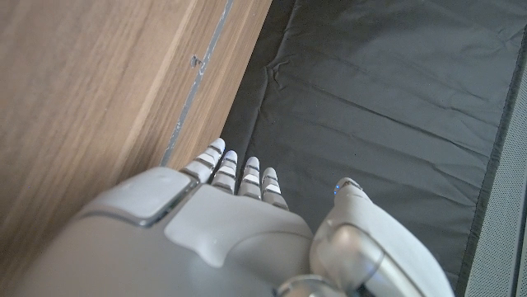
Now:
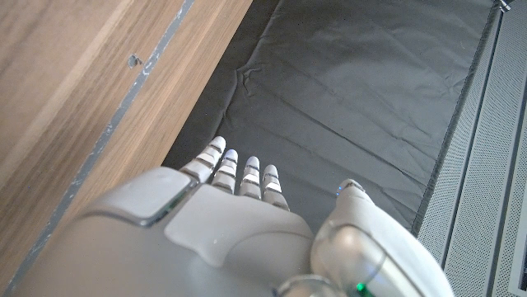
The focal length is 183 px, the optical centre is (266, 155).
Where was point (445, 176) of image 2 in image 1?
[511, 143]
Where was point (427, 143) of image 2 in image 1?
[484, 108]
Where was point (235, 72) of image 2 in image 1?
[265, 68]
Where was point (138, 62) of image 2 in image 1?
[197, 62]
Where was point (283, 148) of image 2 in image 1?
[320, 135]
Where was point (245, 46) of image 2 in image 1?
[272, 42]
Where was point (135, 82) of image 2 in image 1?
[194, 82]
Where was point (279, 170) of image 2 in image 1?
[319, 157]
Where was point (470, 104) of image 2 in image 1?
out of view
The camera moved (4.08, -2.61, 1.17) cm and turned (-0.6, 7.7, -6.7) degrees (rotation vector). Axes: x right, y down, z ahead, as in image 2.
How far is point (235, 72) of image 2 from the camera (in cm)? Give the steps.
In image 1: (265, 68)
Lens distortion: small, but non-square pixels can throw off triangulation
Depth by eye ~ 51.9 cm
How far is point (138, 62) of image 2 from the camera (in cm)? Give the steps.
In image 1: (197, 62)
Lens distortion: small, but non-square pixels can throw off triangulation
Depth by eye ~ 21.4 cm
